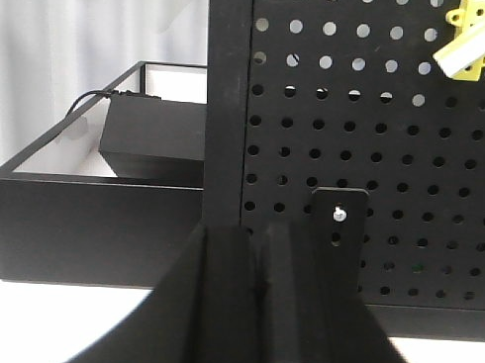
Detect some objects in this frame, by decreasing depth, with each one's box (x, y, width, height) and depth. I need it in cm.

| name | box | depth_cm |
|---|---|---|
| black rectangular box | [99, 94, 107, 93] | 29.4 |
| small black plastic bracket | [312, 188, 56, 105] | 25.3 |

